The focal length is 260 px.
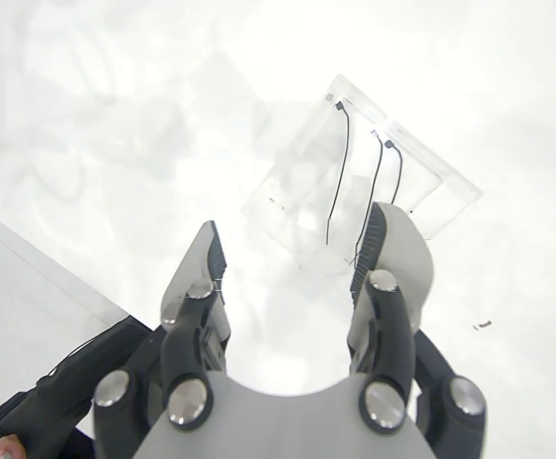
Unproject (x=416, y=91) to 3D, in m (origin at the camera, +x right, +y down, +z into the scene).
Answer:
(0.081, -0.080, 0.143)

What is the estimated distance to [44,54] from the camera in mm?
196

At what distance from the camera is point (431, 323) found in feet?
0.619

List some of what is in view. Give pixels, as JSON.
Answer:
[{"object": "clear tray", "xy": [420, 149]}]

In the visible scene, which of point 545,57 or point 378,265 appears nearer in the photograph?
point 378,265

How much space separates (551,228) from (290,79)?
0.183 metres

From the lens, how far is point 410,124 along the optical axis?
14.9 centimetres

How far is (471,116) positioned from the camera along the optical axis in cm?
14.0

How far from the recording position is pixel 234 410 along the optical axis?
6.0cm

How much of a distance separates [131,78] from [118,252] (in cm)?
14.8

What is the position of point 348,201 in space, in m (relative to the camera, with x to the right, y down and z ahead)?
(0.049, -0.020, 0.175)

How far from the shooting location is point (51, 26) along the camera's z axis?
0.187m

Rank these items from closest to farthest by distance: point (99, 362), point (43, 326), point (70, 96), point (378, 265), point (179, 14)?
point (378, 265) → point (179, 14) → point (70, 96) → point (99, 362) → point (43, 326)

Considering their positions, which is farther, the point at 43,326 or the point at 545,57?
the point at 43,326

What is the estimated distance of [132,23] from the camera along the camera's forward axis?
0.172 metres

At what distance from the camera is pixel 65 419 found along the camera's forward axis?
0.681m

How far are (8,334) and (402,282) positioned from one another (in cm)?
220.4

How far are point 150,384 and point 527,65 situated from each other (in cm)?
21.8
